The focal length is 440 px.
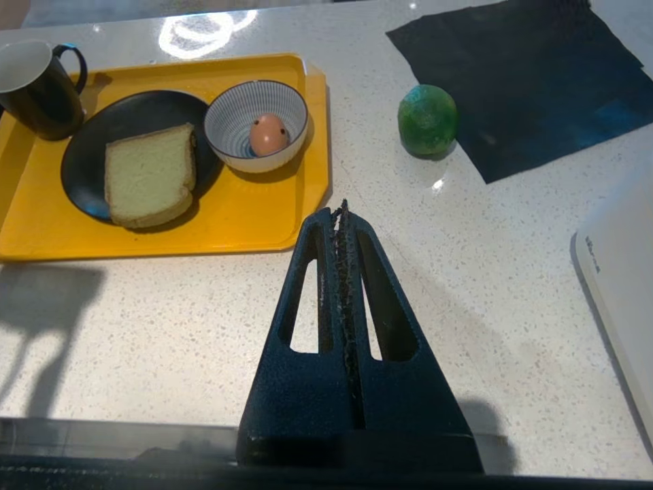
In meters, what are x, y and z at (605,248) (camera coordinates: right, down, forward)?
(0.229, 0.003, 0.378)

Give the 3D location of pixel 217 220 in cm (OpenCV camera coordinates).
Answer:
(-12.3, -2.8, 48.4)

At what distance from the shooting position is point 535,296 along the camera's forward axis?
0.429 metres

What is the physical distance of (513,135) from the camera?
1.700ft

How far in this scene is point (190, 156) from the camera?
495 mm

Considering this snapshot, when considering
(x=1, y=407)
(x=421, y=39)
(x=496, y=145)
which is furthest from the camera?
(x=421, y=39)

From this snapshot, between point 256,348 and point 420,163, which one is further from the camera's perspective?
point 420,163

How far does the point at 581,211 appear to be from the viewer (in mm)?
469

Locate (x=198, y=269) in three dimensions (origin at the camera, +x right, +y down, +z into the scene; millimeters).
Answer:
(-137, 26, 458)

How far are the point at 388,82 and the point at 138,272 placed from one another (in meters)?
0.388

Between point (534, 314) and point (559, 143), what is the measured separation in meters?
0.209

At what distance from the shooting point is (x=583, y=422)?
1.242 feet

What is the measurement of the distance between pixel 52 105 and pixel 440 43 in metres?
0.505

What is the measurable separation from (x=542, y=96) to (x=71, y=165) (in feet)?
1.887

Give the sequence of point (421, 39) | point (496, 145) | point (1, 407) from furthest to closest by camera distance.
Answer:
point (421, 39) → point (496, 145) → point (1, 407)

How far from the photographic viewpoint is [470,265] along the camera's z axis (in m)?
0.447

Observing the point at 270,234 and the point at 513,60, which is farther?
the point at 513,60

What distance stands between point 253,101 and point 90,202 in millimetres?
222

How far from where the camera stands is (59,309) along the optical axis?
0.442 meters

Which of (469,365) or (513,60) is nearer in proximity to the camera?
(469,365)

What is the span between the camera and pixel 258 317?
17.00 inches

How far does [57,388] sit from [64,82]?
14.13 inches

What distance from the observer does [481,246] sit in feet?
1.496
